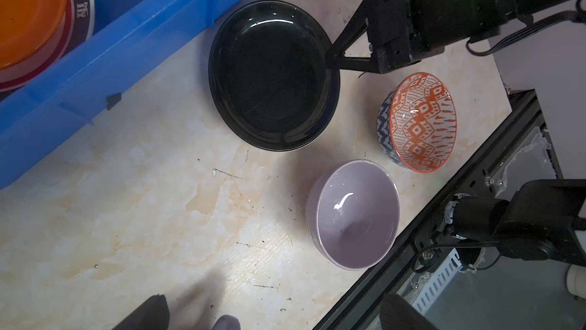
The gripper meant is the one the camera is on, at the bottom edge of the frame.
> How far in the gripper's pointing direction does the orange plate at (9,12) lie beyond the fingertips (mm)?
approximately 155 mm
> Please give the horizontal and the vertical move that line up the jaws with the orange plate at (9,12). (Unit: mm)
left: 202 mm, up: 118 mm
